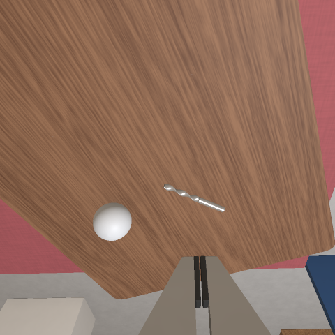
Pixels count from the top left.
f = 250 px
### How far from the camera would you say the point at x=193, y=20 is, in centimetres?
19.3 centimetres

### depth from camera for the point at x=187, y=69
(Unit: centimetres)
21.3 centimetres

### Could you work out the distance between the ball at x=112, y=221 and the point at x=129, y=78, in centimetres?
14.8 centimetres

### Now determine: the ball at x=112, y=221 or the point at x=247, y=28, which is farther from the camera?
The ball at x=112, y=221

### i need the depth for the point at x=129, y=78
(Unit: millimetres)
222 millimetres

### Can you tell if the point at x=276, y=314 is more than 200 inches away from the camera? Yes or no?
No

